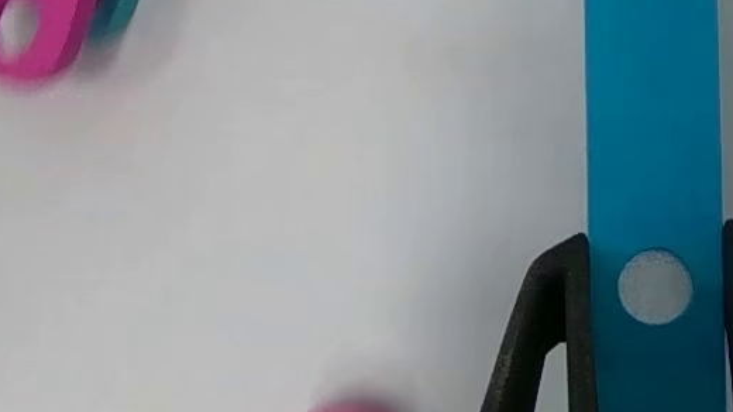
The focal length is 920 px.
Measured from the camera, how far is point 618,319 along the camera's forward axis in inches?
4.76

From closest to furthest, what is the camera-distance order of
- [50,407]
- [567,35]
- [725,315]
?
[725,315]
[567,35]
[50,407]

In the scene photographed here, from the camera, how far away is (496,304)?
14.1cm

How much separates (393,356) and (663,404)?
45 mm

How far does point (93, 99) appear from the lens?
0.545ft

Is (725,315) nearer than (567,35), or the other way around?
(725,315)

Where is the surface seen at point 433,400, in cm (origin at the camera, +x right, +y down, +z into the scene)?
(1.0, 3.0, 14.3)

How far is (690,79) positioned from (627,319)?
0.034m

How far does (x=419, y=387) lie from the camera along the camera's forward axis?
0.144 meters

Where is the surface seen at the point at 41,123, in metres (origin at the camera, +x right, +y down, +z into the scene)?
(-0.051, -0.013, 0.169)

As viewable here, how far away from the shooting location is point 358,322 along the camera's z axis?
0.486 ft

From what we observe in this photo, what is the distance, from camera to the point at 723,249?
118 millimetres

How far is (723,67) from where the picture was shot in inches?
5.28

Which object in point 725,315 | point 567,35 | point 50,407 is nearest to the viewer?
point 725,315

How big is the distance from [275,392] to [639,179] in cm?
6.8

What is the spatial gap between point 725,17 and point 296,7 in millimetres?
68

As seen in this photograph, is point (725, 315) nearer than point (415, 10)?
Yes

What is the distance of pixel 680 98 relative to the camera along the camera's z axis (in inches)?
4.80

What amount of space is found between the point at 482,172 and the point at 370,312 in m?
0.028

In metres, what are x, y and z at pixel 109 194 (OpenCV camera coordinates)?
(-0.040, -0.001, 0.164)

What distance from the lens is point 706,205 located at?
12.0 cm

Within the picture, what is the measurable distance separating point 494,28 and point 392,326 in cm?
4.9
